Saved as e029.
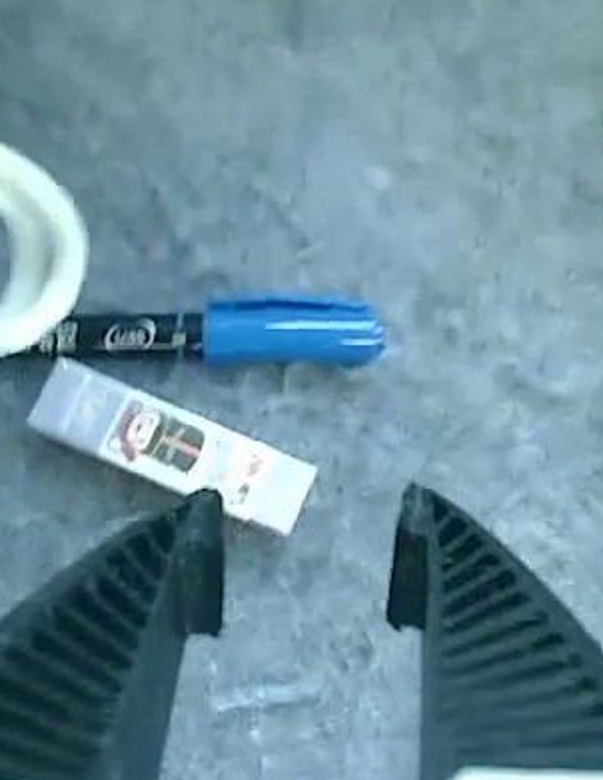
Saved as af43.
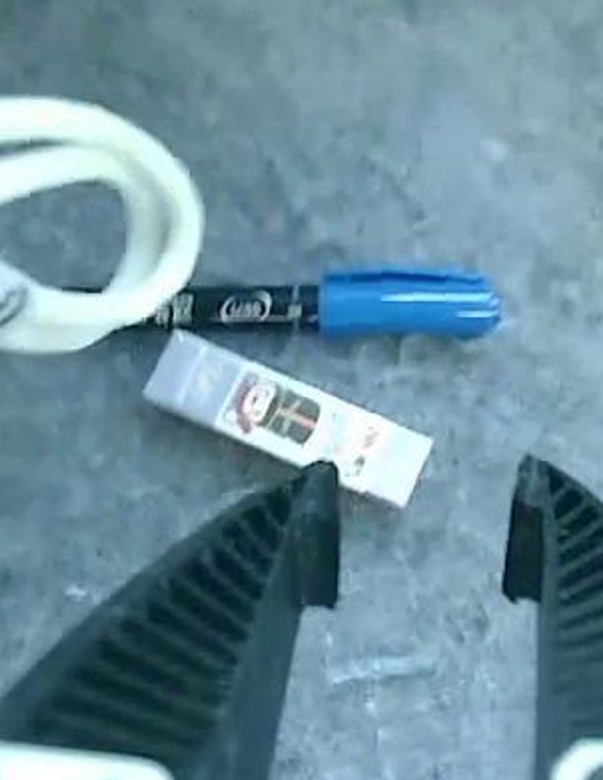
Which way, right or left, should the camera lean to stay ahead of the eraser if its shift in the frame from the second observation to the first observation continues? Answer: left
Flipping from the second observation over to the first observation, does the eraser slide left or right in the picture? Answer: left
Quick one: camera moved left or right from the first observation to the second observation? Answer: left
